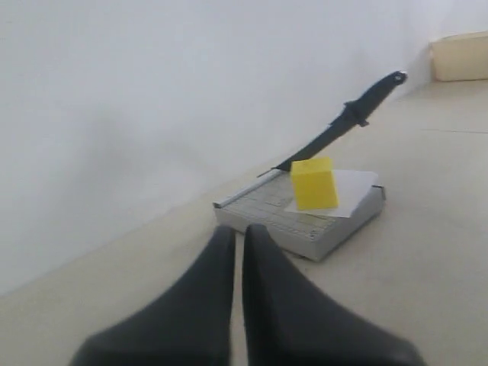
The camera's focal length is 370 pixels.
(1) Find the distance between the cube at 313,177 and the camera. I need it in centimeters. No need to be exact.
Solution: about 55 centimeters
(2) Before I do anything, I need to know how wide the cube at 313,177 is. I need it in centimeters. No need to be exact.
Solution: about 6 centimeters
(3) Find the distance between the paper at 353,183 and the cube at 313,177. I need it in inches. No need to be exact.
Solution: about 4 inches
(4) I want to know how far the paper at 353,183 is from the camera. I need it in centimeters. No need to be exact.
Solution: about 62 centimeters
